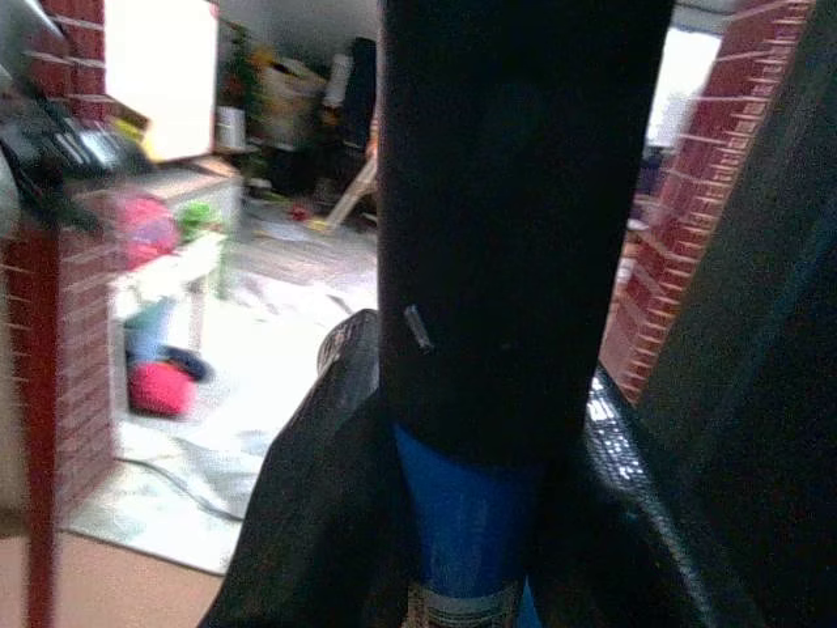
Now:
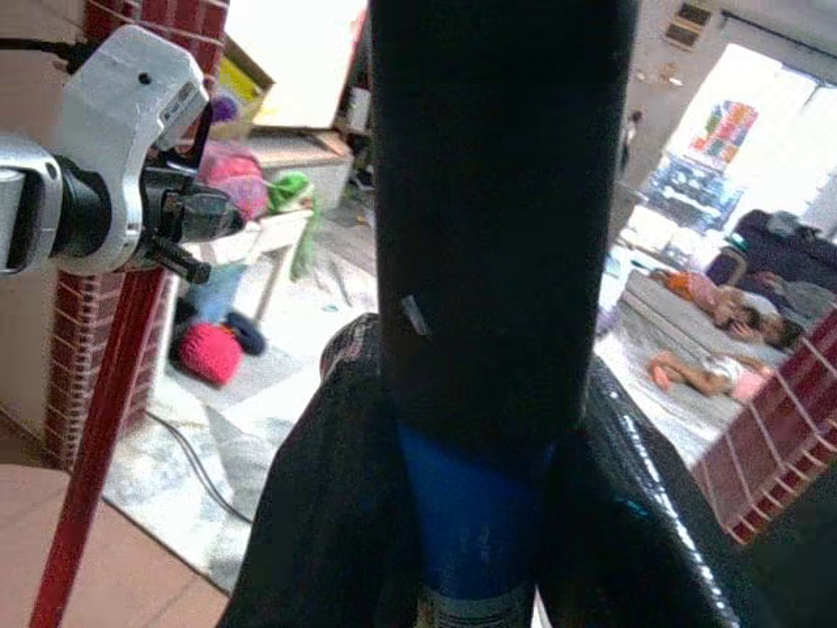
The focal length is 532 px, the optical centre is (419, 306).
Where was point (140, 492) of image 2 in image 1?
[140, 527]
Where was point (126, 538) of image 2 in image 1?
[140, 568]
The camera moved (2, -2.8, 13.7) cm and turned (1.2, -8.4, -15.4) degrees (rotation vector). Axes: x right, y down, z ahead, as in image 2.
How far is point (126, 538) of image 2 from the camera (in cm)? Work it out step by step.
Same point in image 1: (140, 568)
Lens distortion: small
Corrected for the turn = (140, 568) rotated by (-1.2, 8.4, 15.4) degrees = (175, 494)
Shift in x = 175 - 126 = 49 px
Pixels from centre = 175 - 419 = -244 px
Depth = (focal length × move right - pixels from centre × move ahead) / shift = (532 × 2 - (-244) × 13.7) / 49 = (1064 - (-3342.8)) / 49 = 4406.8 / 49 = 89.9 cm
